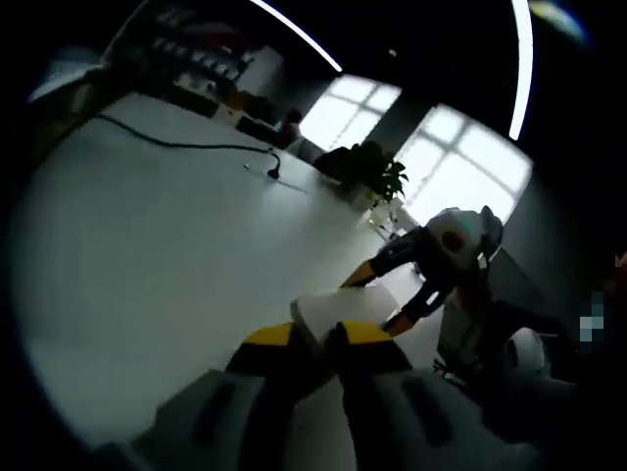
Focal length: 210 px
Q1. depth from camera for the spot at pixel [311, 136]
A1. 11.8 ft

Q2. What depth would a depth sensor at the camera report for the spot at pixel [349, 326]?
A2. 0.4 ft

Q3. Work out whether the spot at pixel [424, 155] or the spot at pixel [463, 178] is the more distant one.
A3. The spot at pixel [424, 155]

